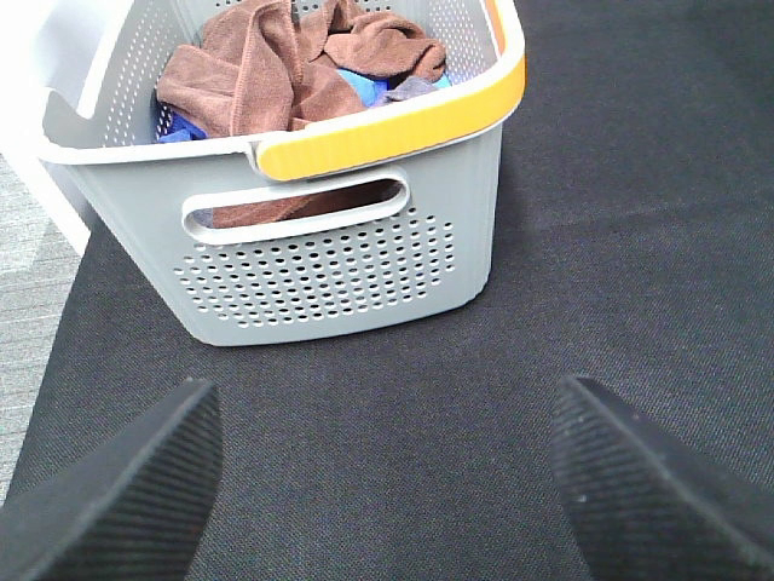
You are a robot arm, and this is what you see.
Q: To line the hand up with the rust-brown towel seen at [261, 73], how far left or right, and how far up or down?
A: left 3.2 in, up 1.9 in
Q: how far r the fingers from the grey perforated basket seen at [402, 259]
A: 10.1 in
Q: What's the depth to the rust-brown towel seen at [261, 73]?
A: 16.7 in
